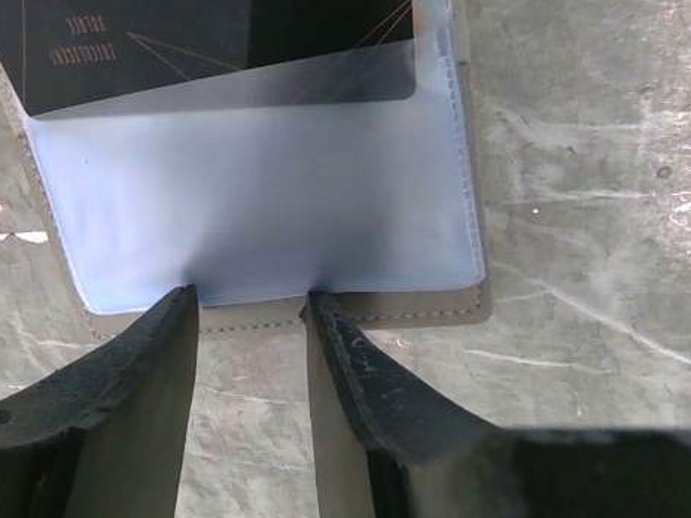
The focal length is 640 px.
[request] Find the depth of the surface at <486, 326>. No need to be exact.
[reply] It's roughly 0.15 metres from the lens.
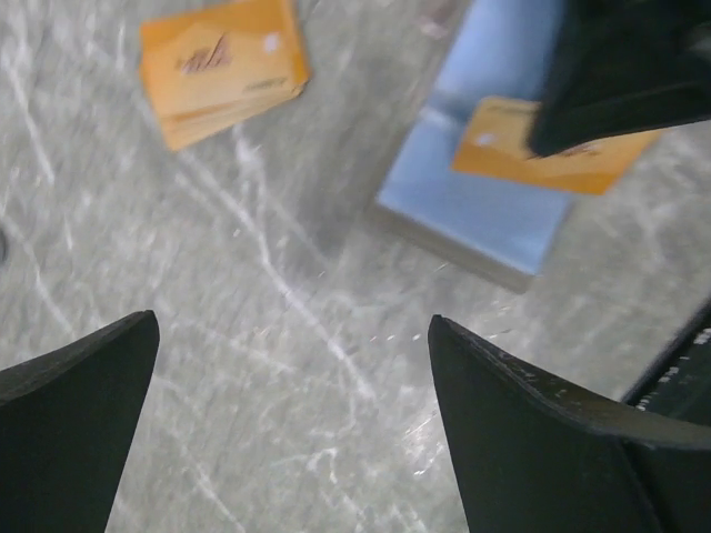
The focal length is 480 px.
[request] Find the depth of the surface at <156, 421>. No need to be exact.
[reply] It's roughly 0.31 metres from the lens.
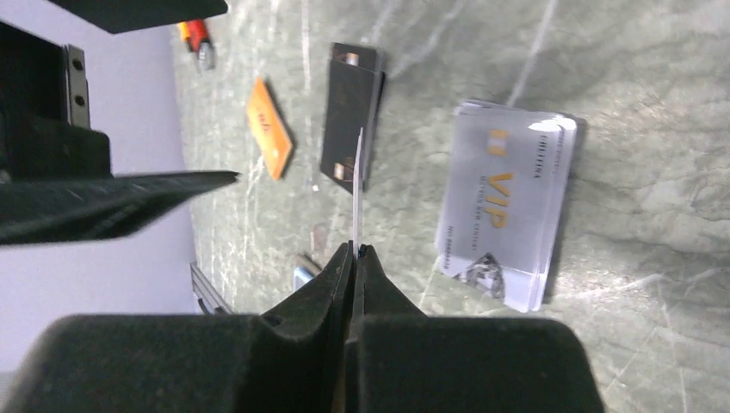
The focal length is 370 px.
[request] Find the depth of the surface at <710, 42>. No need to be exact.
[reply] It's roughly 0.11 metres from the lens.
